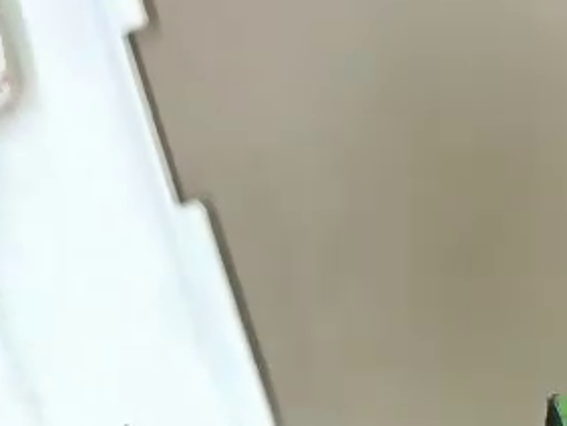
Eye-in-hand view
<question>Work out how far pixel (218,109) is from the camera's viewpoint.</question>
<answer>15.5 in</answer>
<question>How far away does pixel (385,145) sit from the point where this was shot?</question>
<answer>15.3 in</answer>
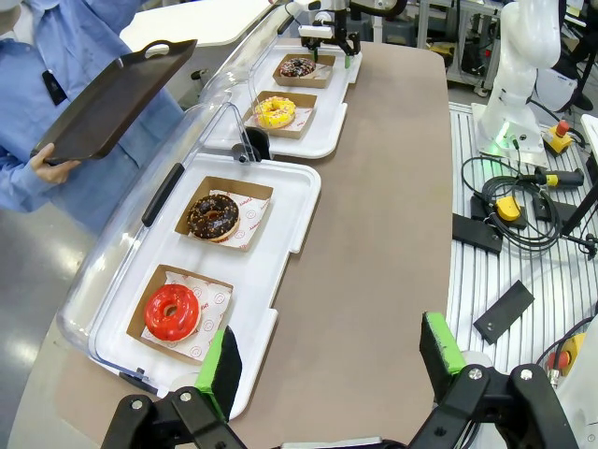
<question>Work out how far pixel (339,22) is from the camera's viewpoint.</question>
<answer>27.1 in</answer>
<question>How far away does pixel (222,157) sit from the point where this was shot?</question>
<answer>26.0 in</answer>
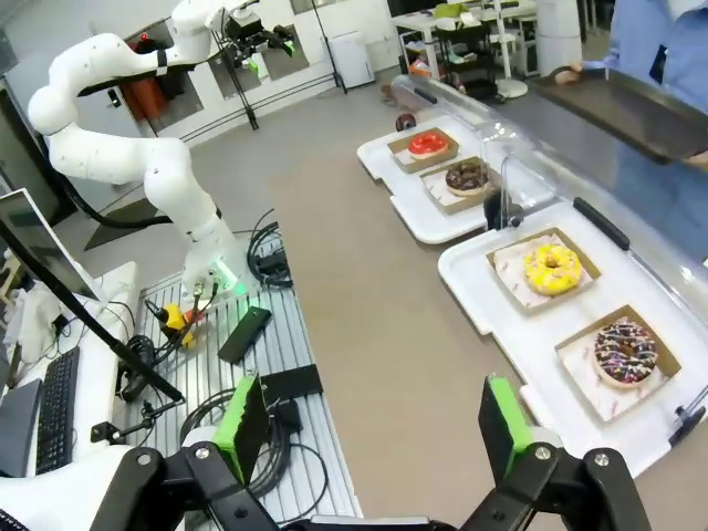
<question>Work out how far pixel (653,352) is from the camera's viewpoint.</question>
<answer>16.3 in</answer>
<question>How far away does pixel (133,440) sit from the point where this was shot?</question>
<answer>29.6 in</answer>
